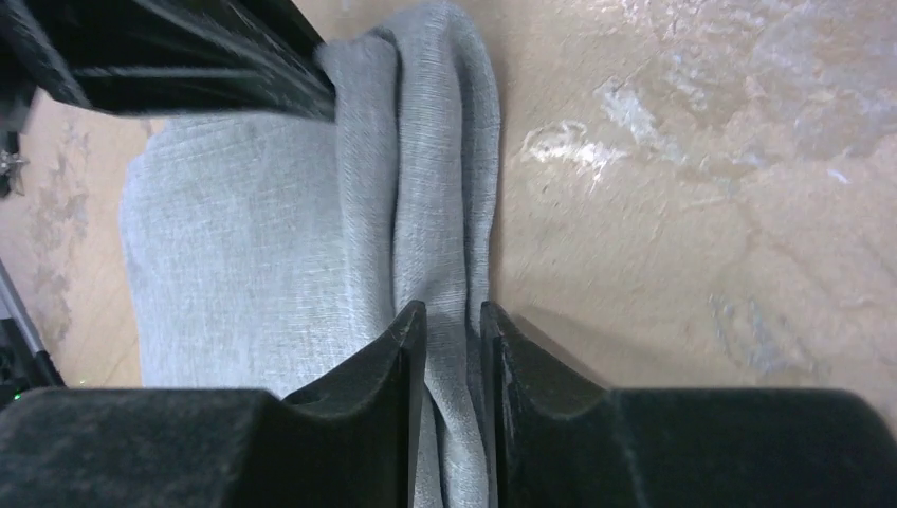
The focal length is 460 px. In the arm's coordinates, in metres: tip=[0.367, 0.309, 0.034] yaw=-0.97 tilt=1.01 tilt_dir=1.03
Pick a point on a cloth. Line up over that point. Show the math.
Cloth: at (304, 222)
Where the gripper would land: (463, 306)
Offset right in the picture ≈ -0.083 m
Offset up in the picture ≈ 0.031 m
Picture right, in the arm's axes = (cos(yaw), sin(yaw)) = (cos(-0.97), sin(-0.97)) = (0.565, -0.825)
Picture up, in the arm's axes = (-sin(yaw), cos(yaw)) = (0.825, 0.565)
Move = offset right × picture right + offset up × picture up = -0.083 × (0.565, -0.825) + 0.031 × (0.825, 0.565) = (-0.021, 0.086) m
Goal = tip + move = (0.367, 0.309) + (-0.021, 0.086) = (0.346, 0.395) m
Distance to move = √((-0.021)² + 0.086²) = 0.089 m
Lined up already (within 0.02 m)? 0.089 ≥ 0.02, so no
